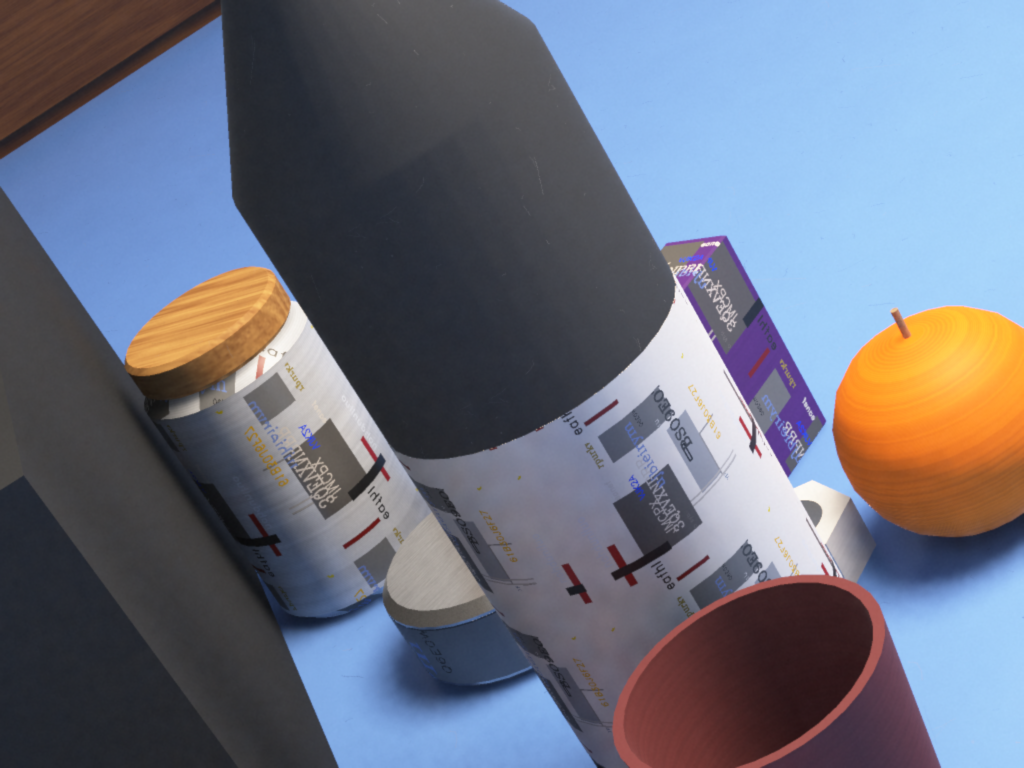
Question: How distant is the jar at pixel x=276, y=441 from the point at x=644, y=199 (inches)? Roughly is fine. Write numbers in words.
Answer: eleven inches

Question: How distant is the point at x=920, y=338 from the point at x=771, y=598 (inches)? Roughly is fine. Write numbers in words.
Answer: six inches

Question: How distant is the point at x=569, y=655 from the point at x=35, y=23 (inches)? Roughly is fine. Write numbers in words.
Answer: forty-six inches

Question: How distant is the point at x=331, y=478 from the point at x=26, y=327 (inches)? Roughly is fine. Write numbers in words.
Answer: seven inches

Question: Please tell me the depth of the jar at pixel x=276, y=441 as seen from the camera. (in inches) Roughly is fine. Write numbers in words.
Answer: thirty-four inches

